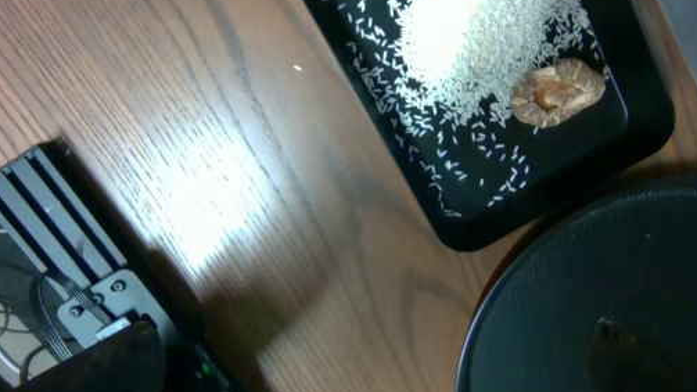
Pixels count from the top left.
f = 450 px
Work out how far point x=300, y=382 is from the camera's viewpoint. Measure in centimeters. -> 39.1 cm
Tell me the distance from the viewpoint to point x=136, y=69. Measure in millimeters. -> 331 mm
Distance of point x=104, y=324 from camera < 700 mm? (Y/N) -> Y
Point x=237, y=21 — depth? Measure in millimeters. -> 322 mm
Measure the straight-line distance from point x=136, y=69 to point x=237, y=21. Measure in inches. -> 3.2 in
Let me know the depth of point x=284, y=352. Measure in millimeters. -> 384 mm
